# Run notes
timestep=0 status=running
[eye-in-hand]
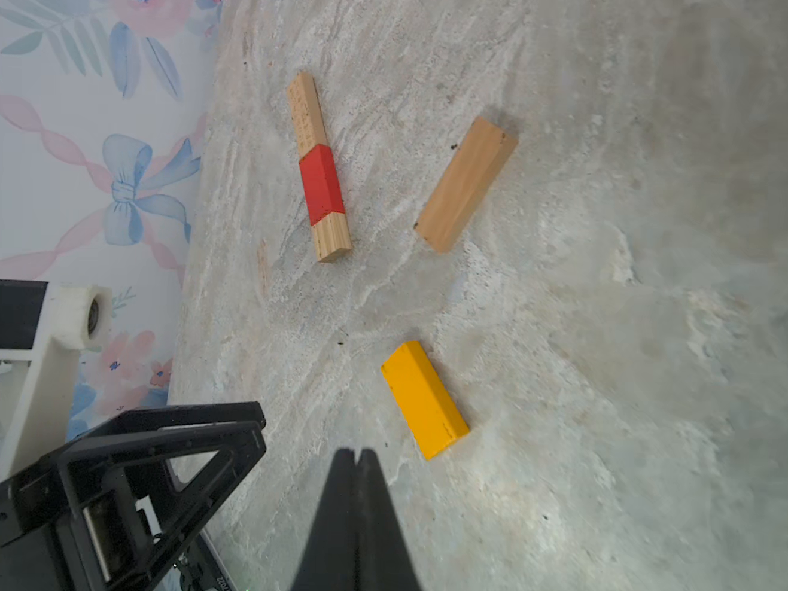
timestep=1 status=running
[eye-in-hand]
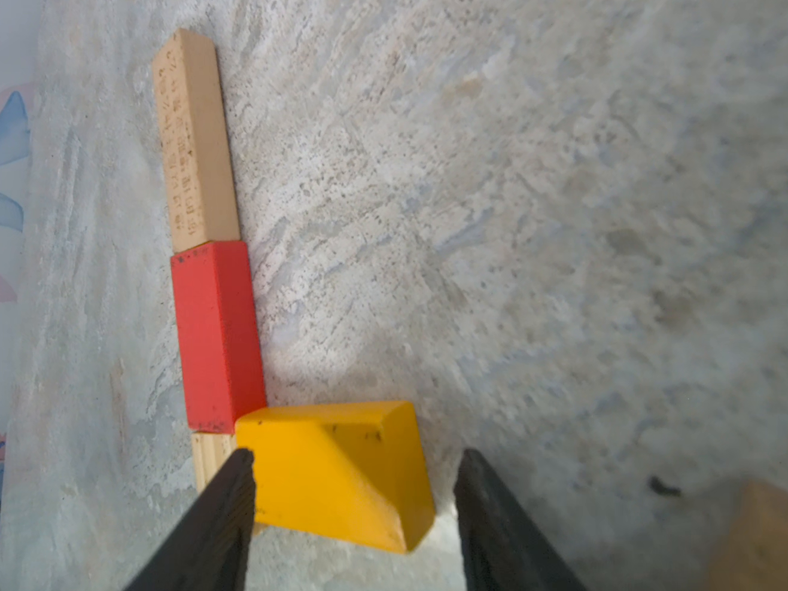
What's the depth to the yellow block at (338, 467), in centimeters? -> about 10.2 cm
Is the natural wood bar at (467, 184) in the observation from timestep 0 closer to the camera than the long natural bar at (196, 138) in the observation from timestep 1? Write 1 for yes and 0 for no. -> 0
